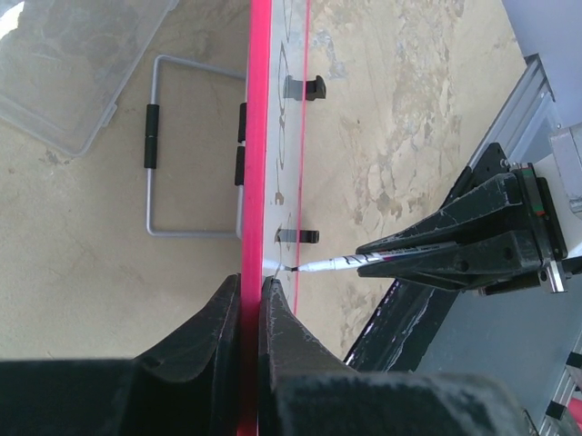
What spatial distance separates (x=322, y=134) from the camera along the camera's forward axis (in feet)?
1.416

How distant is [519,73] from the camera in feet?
2.169

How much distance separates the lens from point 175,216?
1.119 ft

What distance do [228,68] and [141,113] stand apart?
0.310ft

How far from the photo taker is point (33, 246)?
281 millimetres

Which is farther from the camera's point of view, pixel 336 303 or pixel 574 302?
pixel 574 302

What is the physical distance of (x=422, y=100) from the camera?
1.719 feet

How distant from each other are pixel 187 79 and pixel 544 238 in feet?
0.967

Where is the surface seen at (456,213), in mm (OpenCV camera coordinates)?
(109, -3, 264)

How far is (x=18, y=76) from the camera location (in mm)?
271

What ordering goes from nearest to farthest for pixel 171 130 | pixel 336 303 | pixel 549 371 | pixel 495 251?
1. pixel 495 251
2. pixel 171 130
3. pixel 336 303
4. pixel 549 371

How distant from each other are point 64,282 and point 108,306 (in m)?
0.040

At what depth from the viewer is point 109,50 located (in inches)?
11.97

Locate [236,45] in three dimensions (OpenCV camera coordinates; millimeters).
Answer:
(-52, -163, 367)

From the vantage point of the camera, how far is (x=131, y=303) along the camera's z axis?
1.058ft

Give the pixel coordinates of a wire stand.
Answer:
(183, 146)

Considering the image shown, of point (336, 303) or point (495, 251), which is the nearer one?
point (495, 251)

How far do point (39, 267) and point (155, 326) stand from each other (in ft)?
0.346
